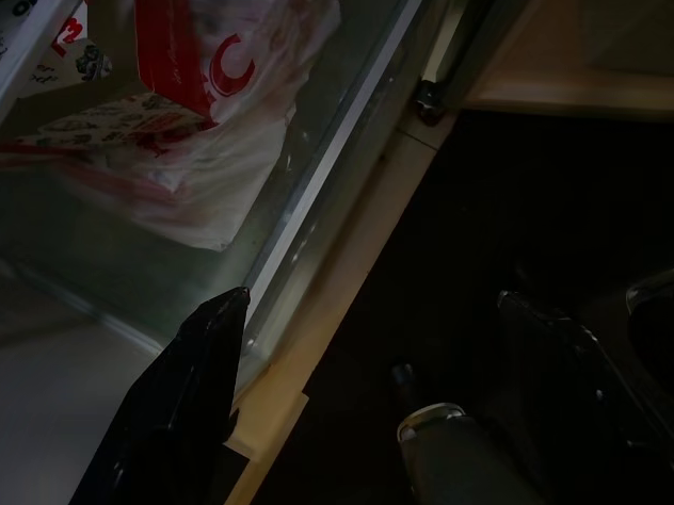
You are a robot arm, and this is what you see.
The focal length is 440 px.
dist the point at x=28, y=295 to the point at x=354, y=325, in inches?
around 17.3in

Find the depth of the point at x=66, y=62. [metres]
around 0.208m

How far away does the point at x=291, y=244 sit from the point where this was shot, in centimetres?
around 41.4cm

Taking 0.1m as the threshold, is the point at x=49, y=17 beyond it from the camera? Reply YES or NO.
YES

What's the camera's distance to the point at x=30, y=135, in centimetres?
around 27.9cm

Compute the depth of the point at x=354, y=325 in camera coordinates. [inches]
around 27.5in

